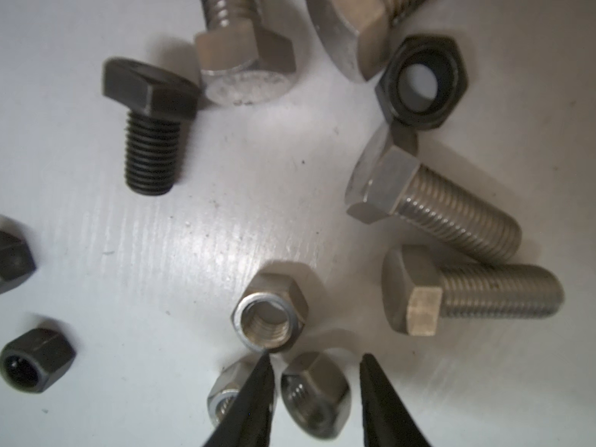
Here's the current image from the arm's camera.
the black screw near x=152, y=123 horizontal offset from tool tip = Left: 0.05 m.
Cam view up-or-down from the gripper's centerline for the black screw near x=152, y=123 = Up.
distance camera to the silver nut near x=316, y=396 = 0.09 m.
